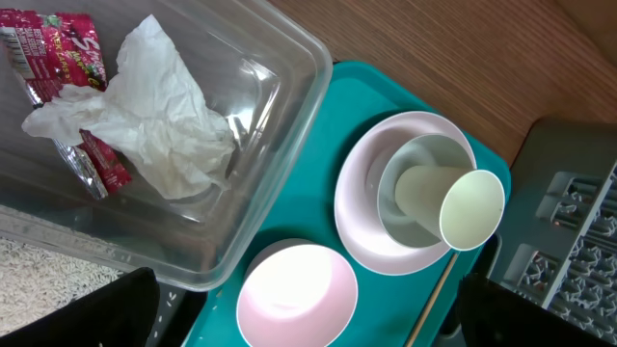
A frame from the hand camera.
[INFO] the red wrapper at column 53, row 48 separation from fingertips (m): 0.25
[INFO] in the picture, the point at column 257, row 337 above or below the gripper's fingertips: below
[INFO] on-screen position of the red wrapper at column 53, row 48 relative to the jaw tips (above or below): above
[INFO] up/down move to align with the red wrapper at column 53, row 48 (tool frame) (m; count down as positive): -0.06
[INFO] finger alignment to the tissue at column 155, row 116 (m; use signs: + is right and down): [-0.12, -0.01]
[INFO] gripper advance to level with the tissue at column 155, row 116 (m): 0.17
